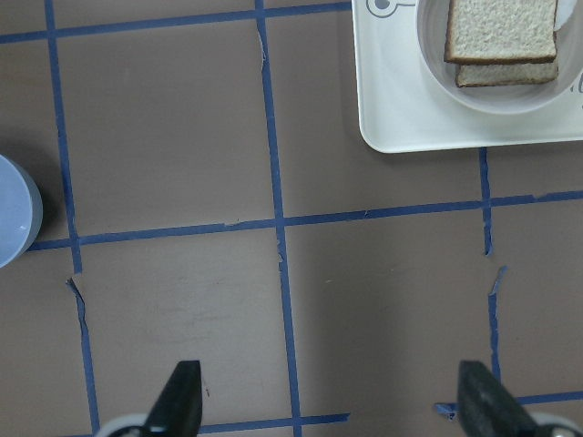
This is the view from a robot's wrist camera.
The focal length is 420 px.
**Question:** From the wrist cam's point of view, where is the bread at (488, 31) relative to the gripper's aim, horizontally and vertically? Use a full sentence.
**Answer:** To face the bread at (488, 31) head-on, the hand should translate 18.9 cm to the right and 22.2 cm up.

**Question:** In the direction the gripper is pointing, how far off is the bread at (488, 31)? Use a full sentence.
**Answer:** Along the gripper's pointing direction, the bread at (488, 31) lies ahead of the fingertips by 31.0 cm.

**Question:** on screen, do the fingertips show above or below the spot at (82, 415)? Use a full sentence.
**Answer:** The fingertips appear above the spot at (82, 415) in the image.

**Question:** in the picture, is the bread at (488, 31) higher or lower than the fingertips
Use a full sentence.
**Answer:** The bread at (488, 31) is higher in the picture.

